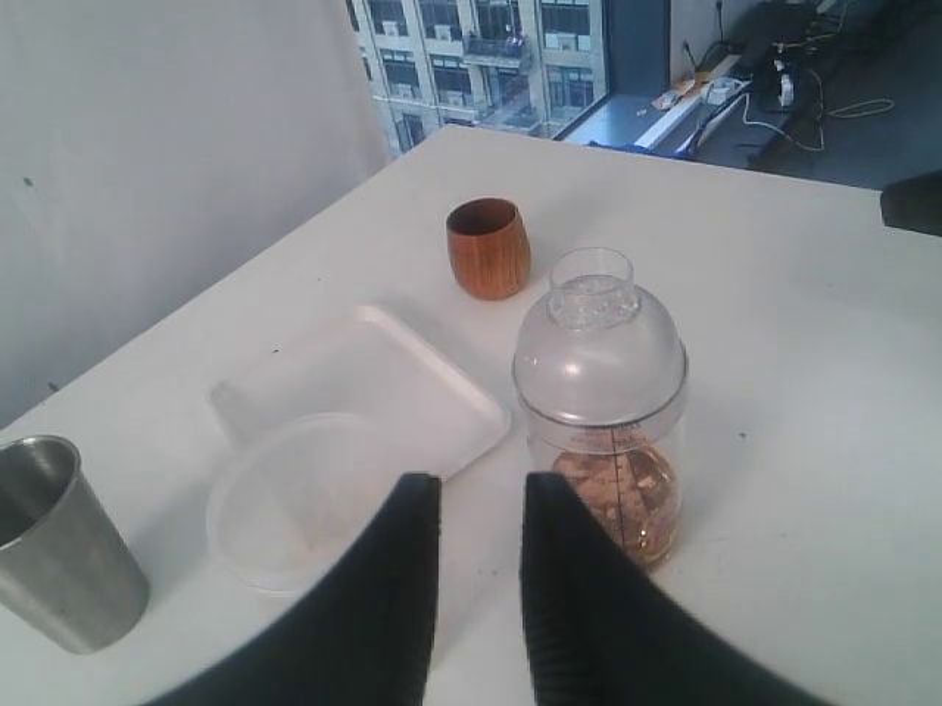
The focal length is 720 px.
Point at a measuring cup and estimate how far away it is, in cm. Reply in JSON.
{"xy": [604, 471], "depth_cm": 35.8}
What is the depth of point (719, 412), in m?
0.52
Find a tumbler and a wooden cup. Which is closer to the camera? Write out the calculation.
Tumbler: at (53, 546), depth: about 40.7 cm
Wooden cup: at (487, 247), depth: about 65.2 cm
Compare the depths: 40.7 < 65.2
Closer: tumbler
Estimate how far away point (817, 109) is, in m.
2.18
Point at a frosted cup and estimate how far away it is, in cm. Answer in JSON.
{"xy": [286, 500], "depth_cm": 53.8}
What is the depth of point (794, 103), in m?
2.10
